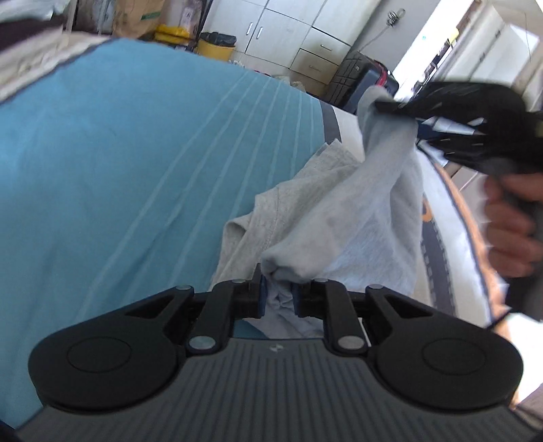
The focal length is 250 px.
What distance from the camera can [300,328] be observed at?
0.499 feet

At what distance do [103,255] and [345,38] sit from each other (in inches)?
77.26

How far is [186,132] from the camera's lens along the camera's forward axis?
0.867 ft

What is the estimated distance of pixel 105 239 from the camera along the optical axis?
0.154 metres

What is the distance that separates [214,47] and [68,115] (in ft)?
4.047

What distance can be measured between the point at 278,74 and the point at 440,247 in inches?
67.69

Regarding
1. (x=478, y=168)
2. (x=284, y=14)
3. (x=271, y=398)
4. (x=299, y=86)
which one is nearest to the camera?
(x=271, y=398)

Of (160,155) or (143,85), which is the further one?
(143,85)

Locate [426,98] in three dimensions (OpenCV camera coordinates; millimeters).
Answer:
(101, -76, 134)

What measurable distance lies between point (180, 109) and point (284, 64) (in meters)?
1.629

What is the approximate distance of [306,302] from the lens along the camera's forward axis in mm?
101

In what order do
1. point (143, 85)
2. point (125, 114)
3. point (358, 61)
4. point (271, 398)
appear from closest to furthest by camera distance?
point (271, 398), point (125, 114), point (143, 85), point (358, 61)

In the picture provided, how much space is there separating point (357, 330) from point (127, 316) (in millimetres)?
72

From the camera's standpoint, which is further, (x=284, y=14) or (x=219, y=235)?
(x=284, y=14)

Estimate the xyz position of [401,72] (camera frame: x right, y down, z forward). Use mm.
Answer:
(675, -739, 1074)

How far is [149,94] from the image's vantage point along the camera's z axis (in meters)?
0.287

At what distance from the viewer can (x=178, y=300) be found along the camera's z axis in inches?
3.26

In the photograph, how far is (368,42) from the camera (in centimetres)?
137.7

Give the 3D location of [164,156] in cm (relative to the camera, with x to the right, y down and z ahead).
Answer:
(-10.8, -5.4, 22.8)

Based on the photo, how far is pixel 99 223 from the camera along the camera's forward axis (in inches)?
6.24

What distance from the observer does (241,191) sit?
238mm

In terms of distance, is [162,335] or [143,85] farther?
[143,85]

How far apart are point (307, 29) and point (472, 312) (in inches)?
71.29
